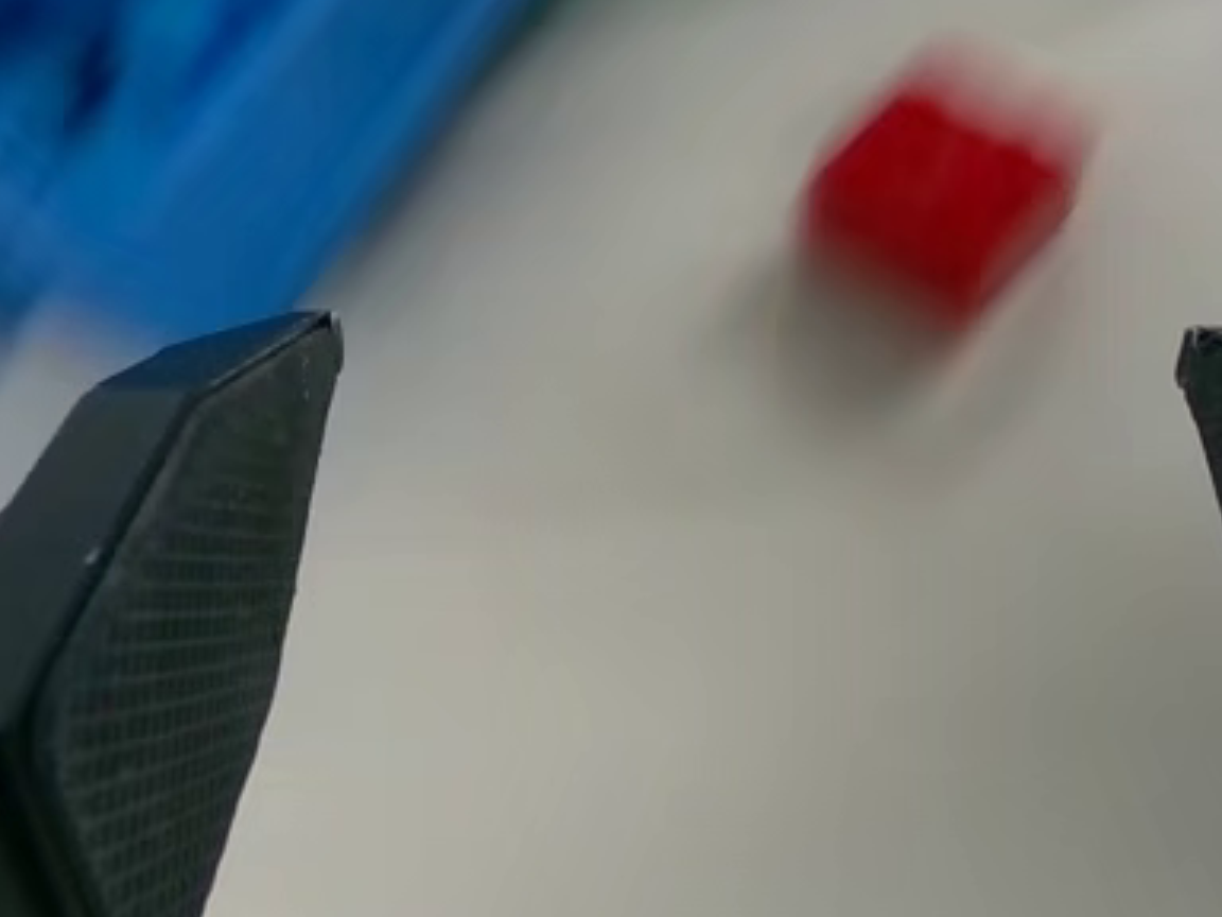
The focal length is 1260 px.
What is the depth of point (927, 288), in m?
0.19
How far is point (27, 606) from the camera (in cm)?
6.0
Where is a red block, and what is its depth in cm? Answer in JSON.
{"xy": [946, 186], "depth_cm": 19.0}
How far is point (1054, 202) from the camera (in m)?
0.19
